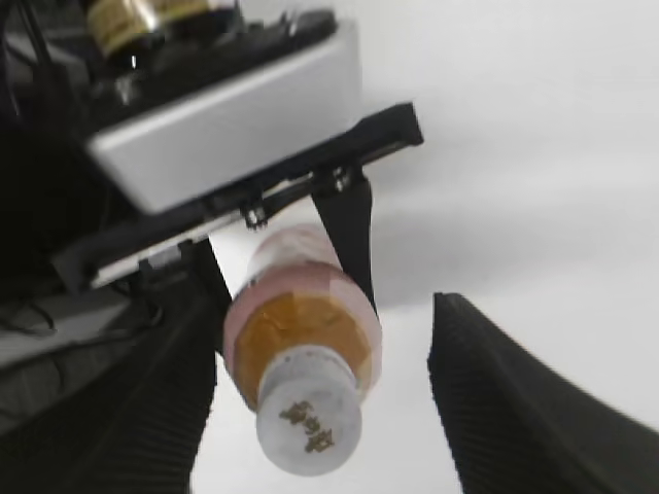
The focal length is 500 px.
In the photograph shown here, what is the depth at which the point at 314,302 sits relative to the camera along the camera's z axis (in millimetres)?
182

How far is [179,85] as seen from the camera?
0.414ft

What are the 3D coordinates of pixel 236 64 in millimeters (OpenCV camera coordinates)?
(-24, -41, 126)

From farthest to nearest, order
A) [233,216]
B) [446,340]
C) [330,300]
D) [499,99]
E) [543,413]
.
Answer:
1. [499,99]
2. [233,216]
3. [330,300]
4. [446,340]
5. [543,413]

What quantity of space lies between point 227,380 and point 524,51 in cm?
30.9

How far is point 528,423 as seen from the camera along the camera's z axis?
7.0 centimetres

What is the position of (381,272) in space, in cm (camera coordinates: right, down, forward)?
(3.5, 3.2, 36.0)

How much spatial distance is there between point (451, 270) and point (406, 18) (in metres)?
0.177

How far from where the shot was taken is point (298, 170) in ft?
0.655

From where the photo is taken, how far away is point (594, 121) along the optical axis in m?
0.359

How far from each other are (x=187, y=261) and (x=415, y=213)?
0.193m

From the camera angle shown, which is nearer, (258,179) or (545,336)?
(258,179)

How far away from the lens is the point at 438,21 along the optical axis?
0.344m

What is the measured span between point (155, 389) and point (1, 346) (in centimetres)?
73.8

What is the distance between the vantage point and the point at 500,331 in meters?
0.096

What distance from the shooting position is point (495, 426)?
8.1cm

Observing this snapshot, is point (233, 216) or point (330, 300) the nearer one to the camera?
point (330, 300)

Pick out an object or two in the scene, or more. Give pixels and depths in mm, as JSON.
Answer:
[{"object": "cap", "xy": [308, 426], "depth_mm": 139}]
